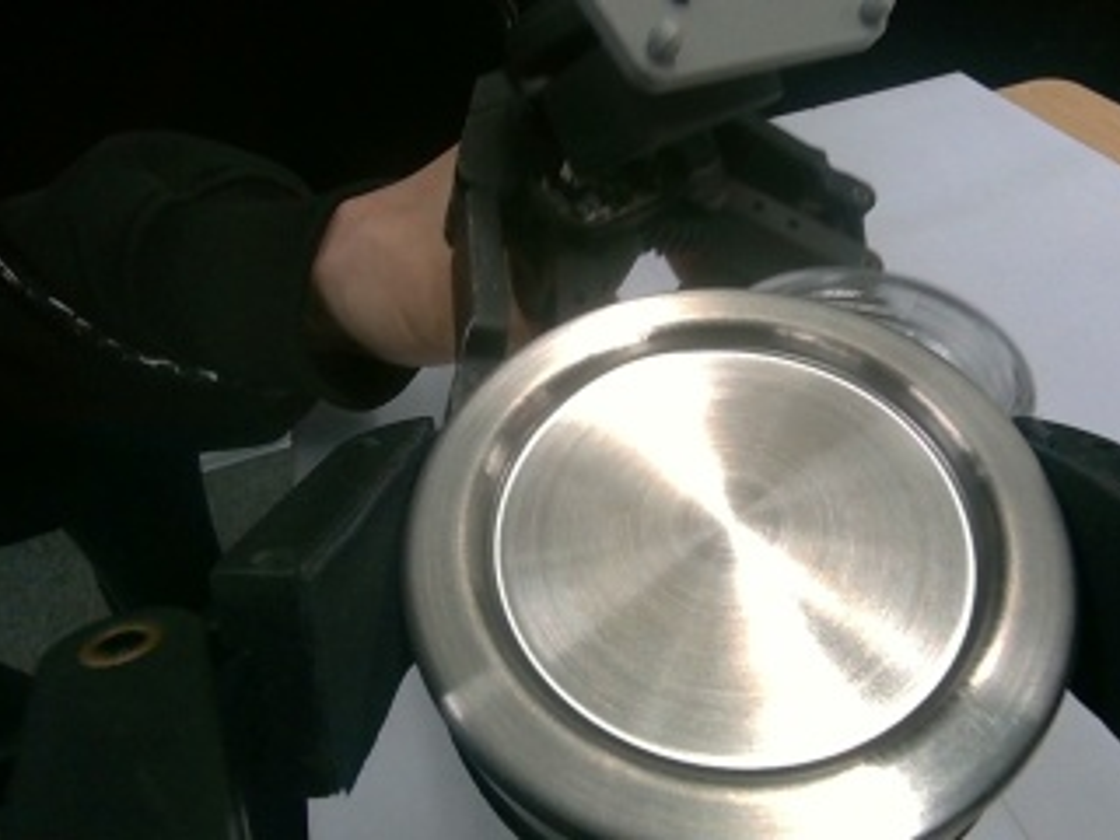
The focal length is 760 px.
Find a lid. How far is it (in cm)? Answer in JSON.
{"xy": [740, 600], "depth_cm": 7.5}
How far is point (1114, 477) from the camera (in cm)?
7.7
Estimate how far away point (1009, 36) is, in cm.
90.1
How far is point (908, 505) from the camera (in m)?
0.079
